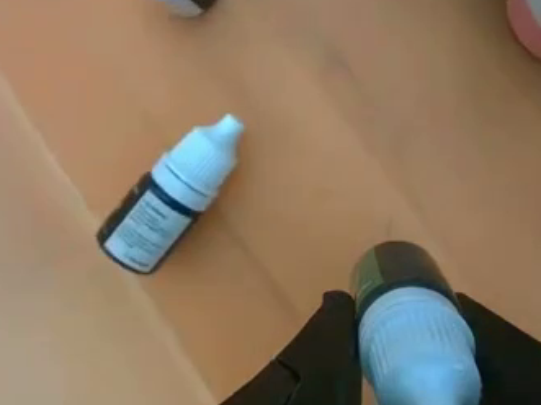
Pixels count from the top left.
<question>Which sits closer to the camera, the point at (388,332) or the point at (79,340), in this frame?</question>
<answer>Looks like the point at (388,332).</answer>
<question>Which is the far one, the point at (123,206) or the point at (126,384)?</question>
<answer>The point at (126,384) is the more distant one.</answer>
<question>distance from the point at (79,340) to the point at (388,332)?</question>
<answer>Just about 121 mm.</answer>
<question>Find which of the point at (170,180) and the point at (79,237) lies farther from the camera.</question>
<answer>Probably the point at (79,237).</answer>
